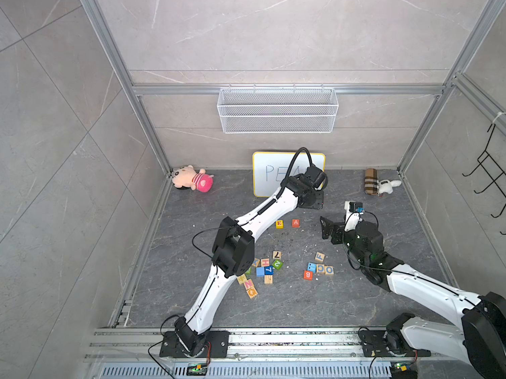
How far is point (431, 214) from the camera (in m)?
1.093
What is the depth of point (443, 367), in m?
0.717
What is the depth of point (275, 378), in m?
0.704
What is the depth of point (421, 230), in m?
1.019
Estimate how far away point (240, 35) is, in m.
0.806
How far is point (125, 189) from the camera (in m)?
0.930
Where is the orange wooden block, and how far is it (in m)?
(252, 292), 0.842 m
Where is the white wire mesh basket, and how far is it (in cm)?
(240, 114), 95.5 cm
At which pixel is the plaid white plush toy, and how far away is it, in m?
(372, 186), 1.119 m
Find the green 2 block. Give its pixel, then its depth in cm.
(277, 264), 90.6 cm
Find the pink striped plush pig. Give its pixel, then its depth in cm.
(183, 177), 110.0 cm
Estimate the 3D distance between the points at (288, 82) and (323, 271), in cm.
71.6
